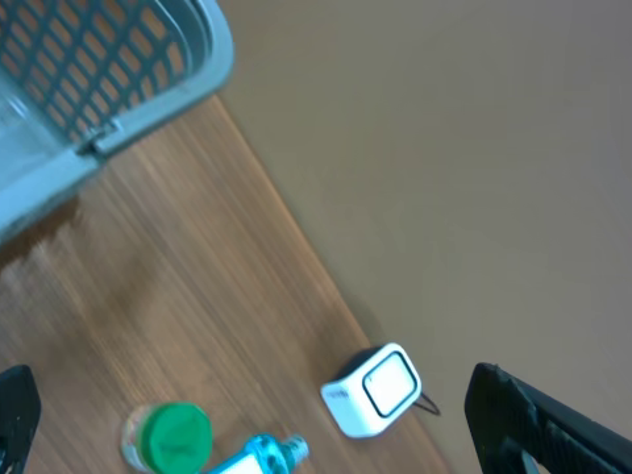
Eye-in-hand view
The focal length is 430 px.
1. How far is the green lid in front of your fingers, counting only the direction they point?
Along the tool axis, the green lid sits beyond the tool tip by 8.2 inches.
2. Give me the side offset to the green lid, measured from the fingertips.
I need to move sideways to line up with the green lid, and the move is 2.9 inches left.
